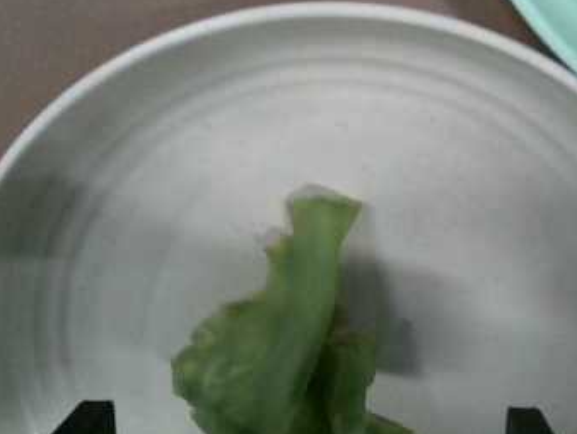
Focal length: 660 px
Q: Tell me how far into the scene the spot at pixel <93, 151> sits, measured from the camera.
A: 16.4cm
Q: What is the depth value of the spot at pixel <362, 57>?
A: 15.1cm
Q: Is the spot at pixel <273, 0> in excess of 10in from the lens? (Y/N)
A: N
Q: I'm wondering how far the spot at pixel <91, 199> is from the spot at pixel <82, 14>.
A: 4.6cm
